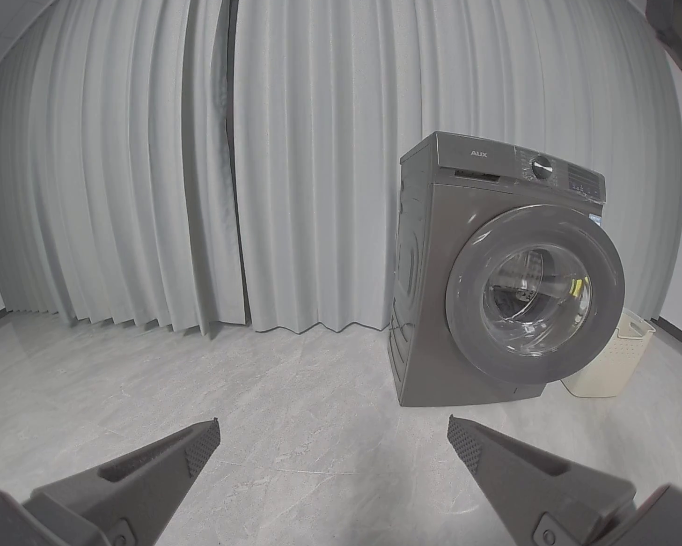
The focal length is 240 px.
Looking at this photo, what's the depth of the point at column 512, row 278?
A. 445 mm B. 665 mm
B
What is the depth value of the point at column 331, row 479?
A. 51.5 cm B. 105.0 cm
A
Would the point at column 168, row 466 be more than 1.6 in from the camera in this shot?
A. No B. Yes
B
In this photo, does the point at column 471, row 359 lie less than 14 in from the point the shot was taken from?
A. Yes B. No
B
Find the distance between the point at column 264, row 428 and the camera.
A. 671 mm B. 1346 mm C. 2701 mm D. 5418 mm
A
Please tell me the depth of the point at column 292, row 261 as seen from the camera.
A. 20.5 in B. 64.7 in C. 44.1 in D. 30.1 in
C
